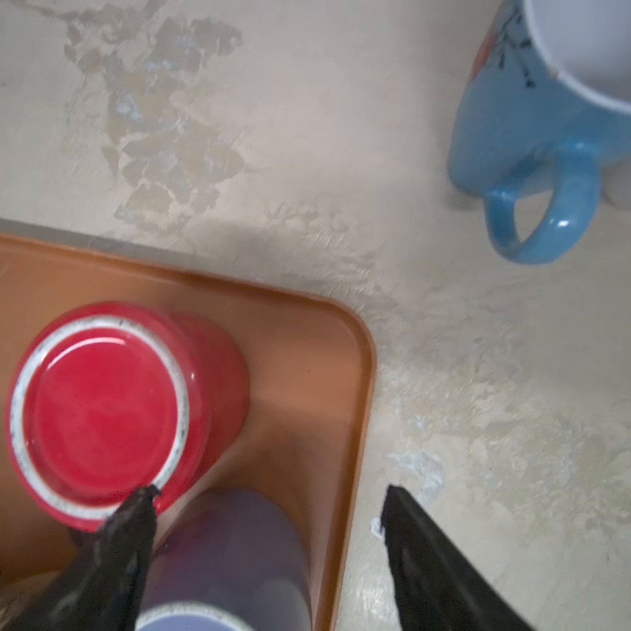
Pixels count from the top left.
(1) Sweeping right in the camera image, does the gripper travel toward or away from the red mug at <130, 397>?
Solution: away from
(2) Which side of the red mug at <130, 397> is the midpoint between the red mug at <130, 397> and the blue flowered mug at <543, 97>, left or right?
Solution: right
